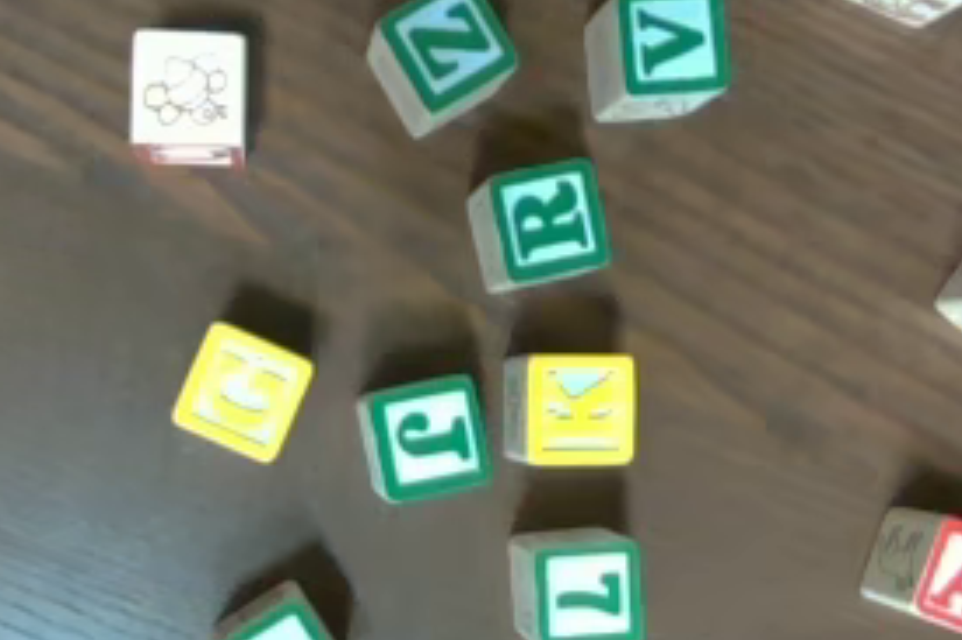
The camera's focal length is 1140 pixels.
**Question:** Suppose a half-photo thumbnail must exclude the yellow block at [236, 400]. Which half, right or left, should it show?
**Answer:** right

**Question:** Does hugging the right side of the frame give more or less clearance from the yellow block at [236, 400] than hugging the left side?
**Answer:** more

